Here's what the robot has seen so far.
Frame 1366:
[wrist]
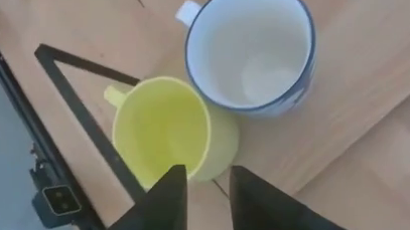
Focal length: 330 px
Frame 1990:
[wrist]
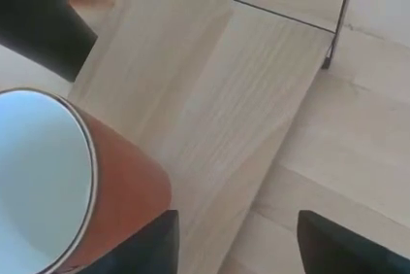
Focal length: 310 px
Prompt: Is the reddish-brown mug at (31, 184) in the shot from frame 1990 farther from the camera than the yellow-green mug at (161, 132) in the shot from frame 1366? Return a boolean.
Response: false

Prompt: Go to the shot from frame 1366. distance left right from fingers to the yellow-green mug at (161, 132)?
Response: 31 millimetres to the left

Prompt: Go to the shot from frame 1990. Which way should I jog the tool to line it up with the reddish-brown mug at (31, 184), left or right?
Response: left

